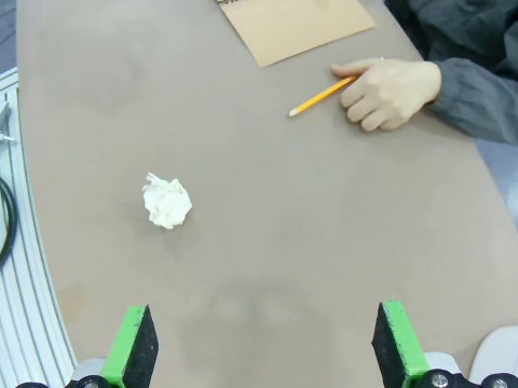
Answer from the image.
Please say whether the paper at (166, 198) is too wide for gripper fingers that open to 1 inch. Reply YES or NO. YES
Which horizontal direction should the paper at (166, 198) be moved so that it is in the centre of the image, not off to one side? Right
